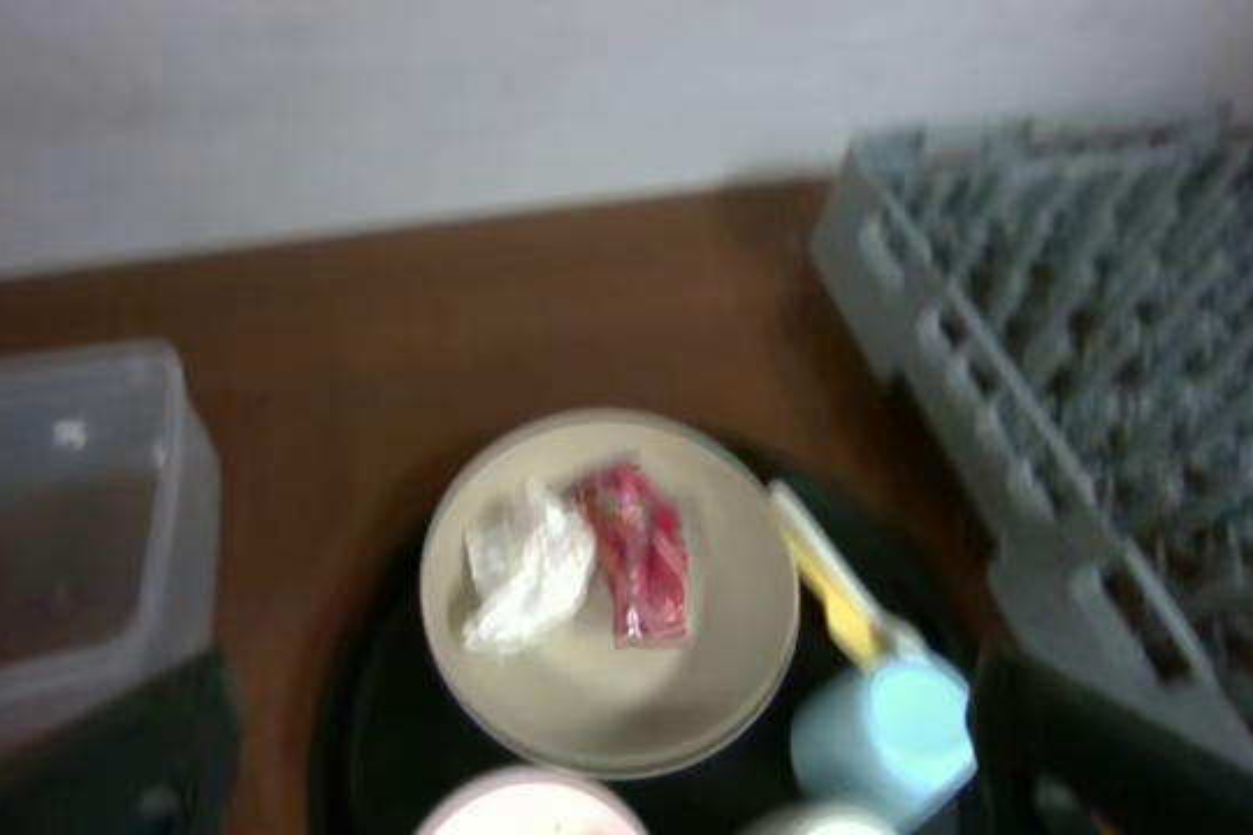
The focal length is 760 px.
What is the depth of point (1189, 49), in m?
0.69
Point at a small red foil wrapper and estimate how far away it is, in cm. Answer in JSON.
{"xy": [632, 513], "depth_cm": 44.7}
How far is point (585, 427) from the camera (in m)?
0.46
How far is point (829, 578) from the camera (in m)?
0.45
